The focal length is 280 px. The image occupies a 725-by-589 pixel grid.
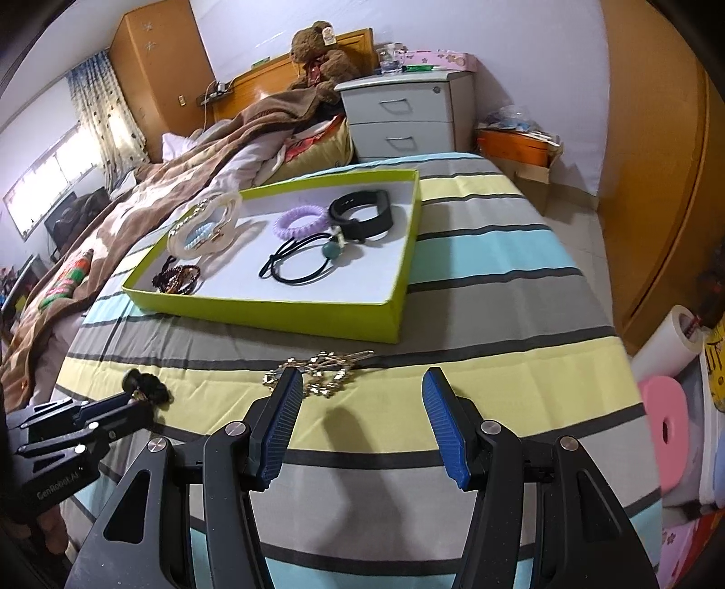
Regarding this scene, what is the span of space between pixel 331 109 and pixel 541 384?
1156 millimetres

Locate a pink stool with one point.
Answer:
(671,424)

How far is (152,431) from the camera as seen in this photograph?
5.37 inches

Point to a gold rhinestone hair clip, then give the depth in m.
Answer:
(318, 369), 0.147 m

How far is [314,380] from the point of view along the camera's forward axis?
0.143 m

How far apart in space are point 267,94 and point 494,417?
1.954 metres

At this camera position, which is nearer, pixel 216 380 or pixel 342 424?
pixel 342 424

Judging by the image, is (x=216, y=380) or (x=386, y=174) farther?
(x=386, y=174)

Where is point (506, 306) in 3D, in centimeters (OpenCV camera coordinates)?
(8.5, 0.1, 14.7)

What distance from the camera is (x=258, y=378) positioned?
152 mm

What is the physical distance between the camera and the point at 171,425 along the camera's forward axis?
0.139 metres

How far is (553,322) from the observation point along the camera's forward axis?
0.433ft

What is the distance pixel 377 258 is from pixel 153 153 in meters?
2.733

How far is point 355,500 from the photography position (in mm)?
100

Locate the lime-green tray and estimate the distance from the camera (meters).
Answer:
[280,311], 0.148 meters

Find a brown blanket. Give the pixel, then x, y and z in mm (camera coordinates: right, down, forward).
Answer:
[135, 213], at (-716, -291, 637)

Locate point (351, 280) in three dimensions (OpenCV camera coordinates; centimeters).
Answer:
(-0.6, -1.6, 18.6)

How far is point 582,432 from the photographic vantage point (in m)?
0.090

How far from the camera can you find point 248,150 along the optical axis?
0.702 meters

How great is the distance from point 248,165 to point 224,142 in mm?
401

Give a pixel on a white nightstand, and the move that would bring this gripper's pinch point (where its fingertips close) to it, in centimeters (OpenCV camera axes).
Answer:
[403,116], offset (14.0, -65.5, 62.9)

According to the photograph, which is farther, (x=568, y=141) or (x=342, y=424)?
(x=568, y=141)
